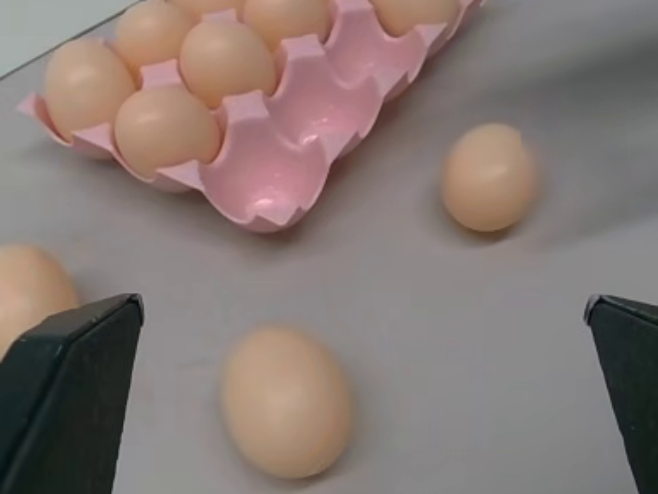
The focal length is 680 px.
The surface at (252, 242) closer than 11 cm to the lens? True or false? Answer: false
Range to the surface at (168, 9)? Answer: 30.4 cm
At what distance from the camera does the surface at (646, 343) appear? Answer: 8.8 cm
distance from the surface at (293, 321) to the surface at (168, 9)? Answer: 15.9 cm
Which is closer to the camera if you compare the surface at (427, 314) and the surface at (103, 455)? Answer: the surface at (103, 455)
